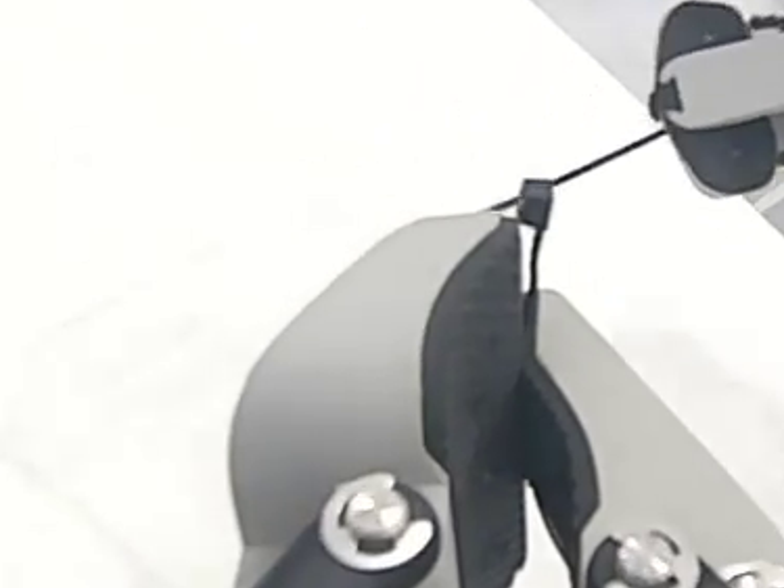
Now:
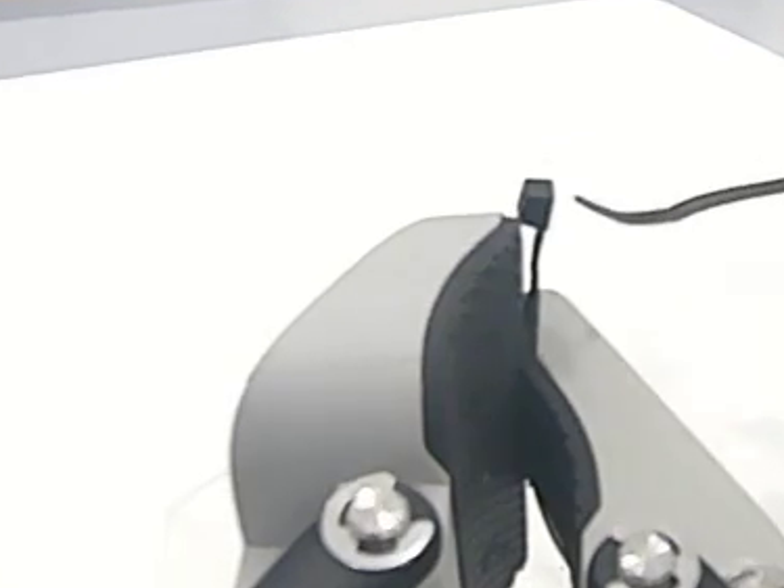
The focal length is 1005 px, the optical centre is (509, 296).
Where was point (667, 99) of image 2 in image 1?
[459, 44]
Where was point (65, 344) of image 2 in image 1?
out of view
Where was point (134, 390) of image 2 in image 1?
out of view
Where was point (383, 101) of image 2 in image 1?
out of view
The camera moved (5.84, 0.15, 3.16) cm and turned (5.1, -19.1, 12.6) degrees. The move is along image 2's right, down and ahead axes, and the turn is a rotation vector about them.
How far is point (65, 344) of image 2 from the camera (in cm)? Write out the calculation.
In image 1: out of view, so can't triangulate
Depth ≈ 31.4 cm
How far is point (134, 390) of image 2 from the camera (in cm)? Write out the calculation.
In image 1: out of view, so can't triangulate
Depth ≈ 30.5 cm
